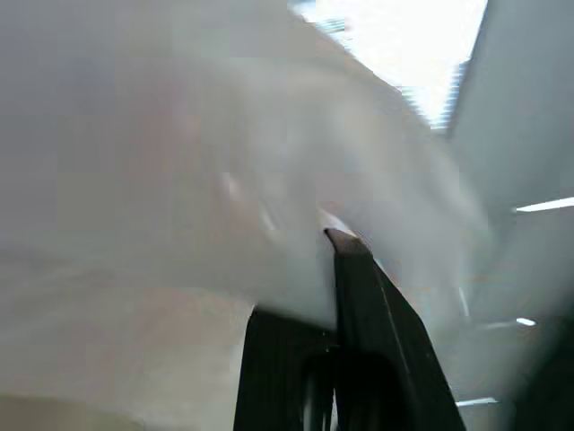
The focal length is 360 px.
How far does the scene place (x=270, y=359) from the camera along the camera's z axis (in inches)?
2.38

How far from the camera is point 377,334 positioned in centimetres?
6.1

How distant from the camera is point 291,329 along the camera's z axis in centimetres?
6.5

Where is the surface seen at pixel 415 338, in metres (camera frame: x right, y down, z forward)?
(0.023, 0.022, 0.062)

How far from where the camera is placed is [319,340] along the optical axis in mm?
63

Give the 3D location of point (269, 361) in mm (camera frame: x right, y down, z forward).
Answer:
(-3, 25, 60)

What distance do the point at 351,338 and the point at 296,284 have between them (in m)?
0.018

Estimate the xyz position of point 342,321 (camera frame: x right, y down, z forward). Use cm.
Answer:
(1.0, 1.9, 6.5)

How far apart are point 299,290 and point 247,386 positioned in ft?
0.073

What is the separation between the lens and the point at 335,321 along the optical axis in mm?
67

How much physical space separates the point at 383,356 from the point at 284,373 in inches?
0.65

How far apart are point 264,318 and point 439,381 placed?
32mm

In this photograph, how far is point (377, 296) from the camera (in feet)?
0.221

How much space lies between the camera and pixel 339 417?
0.064 meters

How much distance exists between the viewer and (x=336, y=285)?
0.070 meters

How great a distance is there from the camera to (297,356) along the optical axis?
2.37 inches
